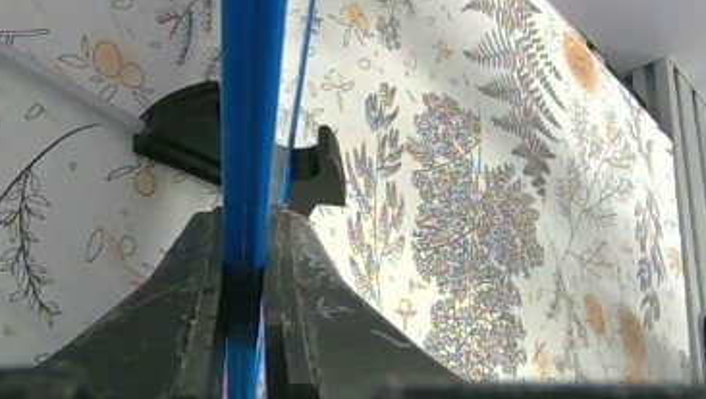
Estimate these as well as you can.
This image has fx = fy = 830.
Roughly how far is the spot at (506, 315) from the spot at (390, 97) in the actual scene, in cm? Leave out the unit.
11.3

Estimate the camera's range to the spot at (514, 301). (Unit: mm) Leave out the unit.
401

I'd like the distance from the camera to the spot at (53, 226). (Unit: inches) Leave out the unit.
9.0

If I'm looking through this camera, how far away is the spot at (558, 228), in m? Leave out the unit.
0.455

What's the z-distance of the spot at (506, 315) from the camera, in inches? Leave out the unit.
15.5

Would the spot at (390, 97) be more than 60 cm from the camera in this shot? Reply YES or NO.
NO

